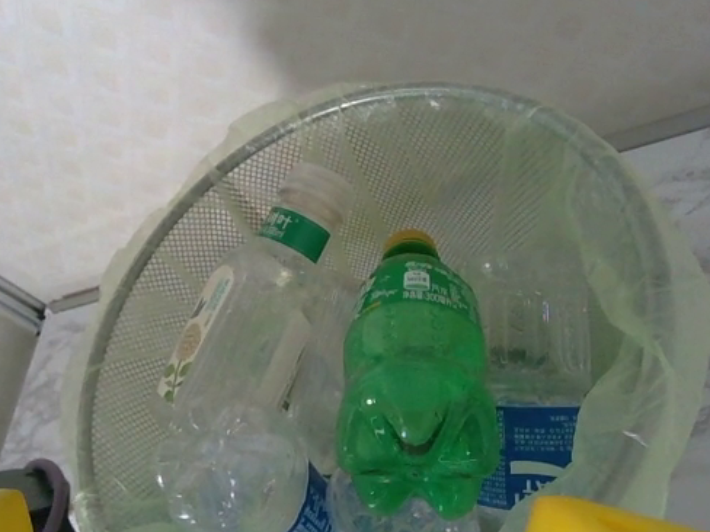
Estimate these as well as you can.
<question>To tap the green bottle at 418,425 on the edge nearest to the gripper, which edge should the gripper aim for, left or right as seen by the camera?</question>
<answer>left</answer>
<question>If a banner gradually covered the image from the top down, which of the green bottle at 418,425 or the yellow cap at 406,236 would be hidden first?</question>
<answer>the yellow cap</answer>
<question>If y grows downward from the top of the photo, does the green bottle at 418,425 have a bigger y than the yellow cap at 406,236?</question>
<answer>yes</answer>
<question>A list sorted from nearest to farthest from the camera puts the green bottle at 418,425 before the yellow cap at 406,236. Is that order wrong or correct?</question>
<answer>correct</answer>
